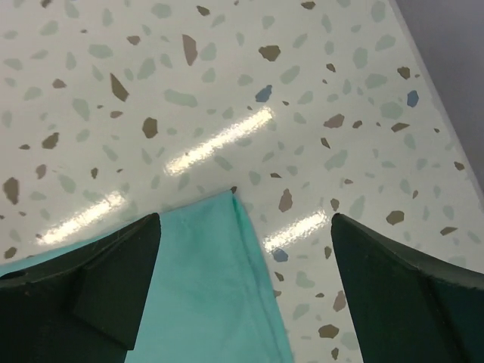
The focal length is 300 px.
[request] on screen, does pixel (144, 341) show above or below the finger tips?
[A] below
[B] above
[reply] A
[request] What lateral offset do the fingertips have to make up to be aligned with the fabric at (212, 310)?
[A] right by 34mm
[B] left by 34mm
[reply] B
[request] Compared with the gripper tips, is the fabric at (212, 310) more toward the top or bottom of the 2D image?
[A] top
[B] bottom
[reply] B
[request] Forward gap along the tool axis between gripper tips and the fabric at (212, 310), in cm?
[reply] 1.2cm
